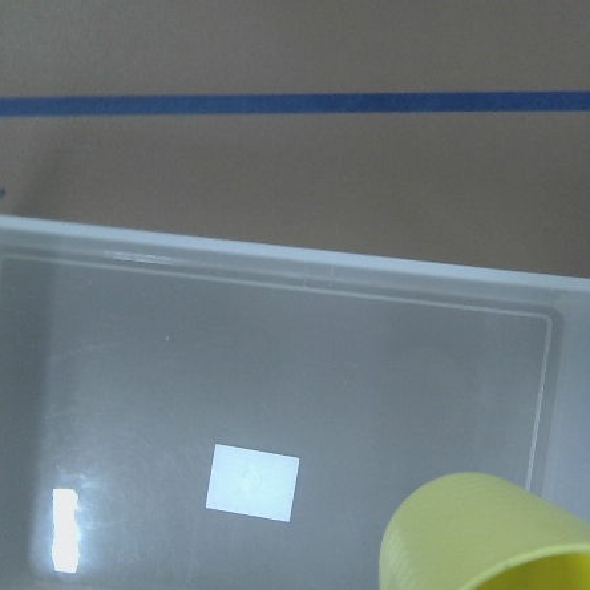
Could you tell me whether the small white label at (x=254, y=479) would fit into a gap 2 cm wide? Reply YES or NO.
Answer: NO.
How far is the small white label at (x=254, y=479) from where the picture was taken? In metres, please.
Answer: 0.321 m.
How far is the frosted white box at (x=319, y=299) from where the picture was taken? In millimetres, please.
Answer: 314 mm.
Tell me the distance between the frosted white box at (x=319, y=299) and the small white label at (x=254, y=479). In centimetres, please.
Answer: 9.9 cm.
